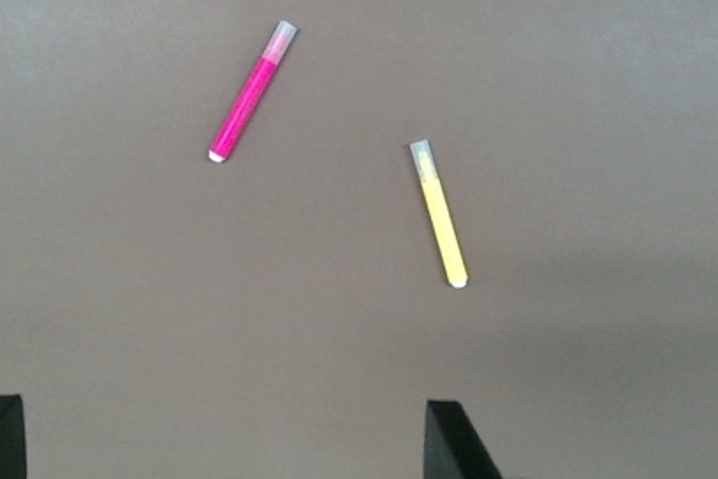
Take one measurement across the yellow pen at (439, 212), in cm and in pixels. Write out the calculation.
True size ≈ 13.3 cm
Edge pixels: (419, 140), (460, 288)
Size in the image = √((460 − 419)² + (288 − 140)²) = 154 px
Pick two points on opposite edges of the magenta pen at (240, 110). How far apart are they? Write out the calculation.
True size ≈ 13.4 cm
Edge pixels: (213, 161), (289, 24)
Size in the image = √((289 − 213)² + (161 − 24)²) = 157 px
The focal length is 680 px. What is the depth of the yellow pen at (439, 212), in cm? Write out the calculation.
Depth = focal length × true size / size in the image = 680 × 13.3 / 154 = 58.7 cm
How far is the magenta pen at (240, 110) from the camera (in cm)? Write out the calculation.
Depth = focal length × true size / size in the image = 680 × 13.4 / 157 = 58.0 cm
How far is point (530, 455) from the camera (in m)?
0.610
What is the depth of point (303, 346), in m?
0.610
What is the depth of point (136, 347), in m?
0.618
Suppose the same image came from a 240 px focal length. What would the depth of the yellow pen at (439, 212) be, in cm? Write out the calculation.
Depth = focal length × true size / size in the image = 240 × 13.3 / 154 = 20.7 cm
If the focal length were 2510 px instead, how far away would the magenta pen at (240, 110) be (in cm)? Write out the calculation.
Depth = focal length × true size / size in the image = 2510 × 13.4 / 157 = 214.2 cm
